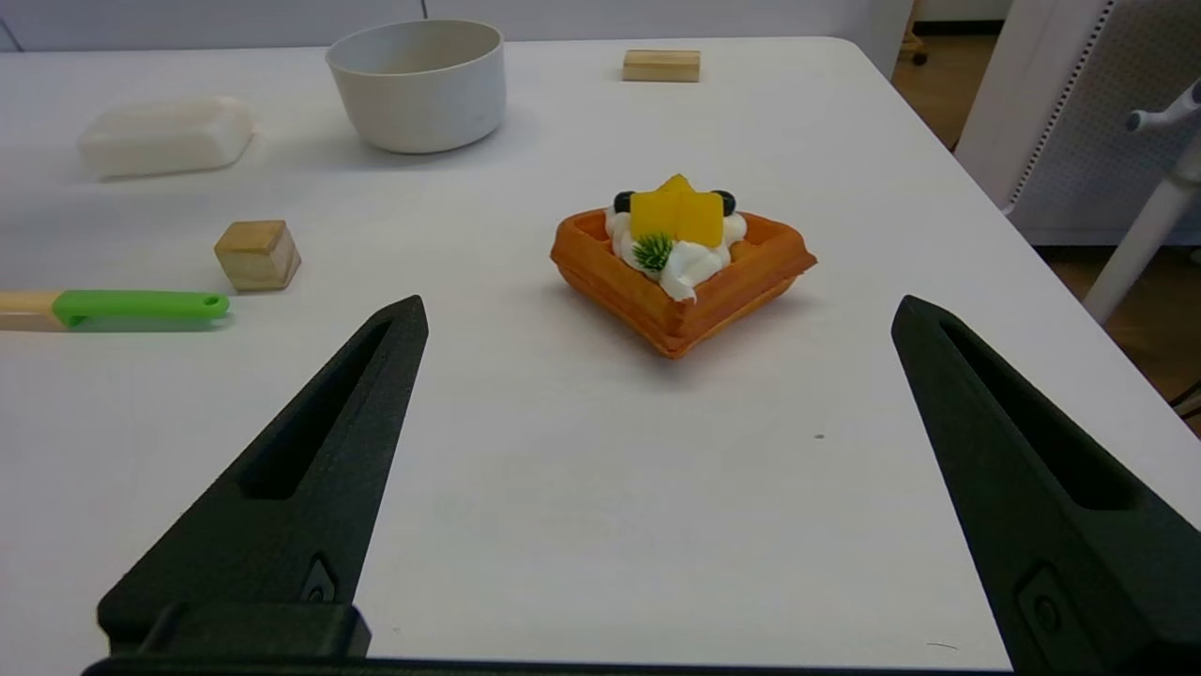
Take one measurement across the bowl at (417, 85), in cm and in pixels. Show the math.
Physical size ≈ 12.5 cm
Edges: (342, 99), (505, 74)
Apparent size = √((505 - 342)² + (99 - 74)²) = 165 px
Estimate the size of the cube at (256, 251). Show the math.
Physical size ≈ 4.2 cm
Edges: (255, 221), (258, 291)
Apparent size = √((258 - 255)² + (291 - 221)²) = 70 px
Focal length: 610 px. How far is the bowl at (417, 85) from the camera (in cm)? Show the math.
Distance = focal length × physical size / apparent size = 610 × 12.5 / 165 = 46.2 cm
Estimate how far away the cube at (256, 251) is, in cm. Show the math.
Distance = focal length × physical size / apparent size = 610 × 4.2 / 70 = 36.6 cm
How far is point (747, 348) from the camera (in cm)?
33.1
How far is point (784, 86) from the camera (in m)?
0.590
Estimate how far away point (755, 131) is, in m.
0.520
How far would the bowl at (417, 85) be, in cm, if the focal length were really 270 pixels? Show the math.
Distance = focal length × physical size / apparent size = 270 × 12.5 / 165 = 20.5 cm
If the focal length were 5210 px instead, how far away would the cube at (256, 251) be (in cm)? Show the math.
Distance = focal length × physical size / apparent size = 5210 × 4.2 / 70 = 312.6 cm
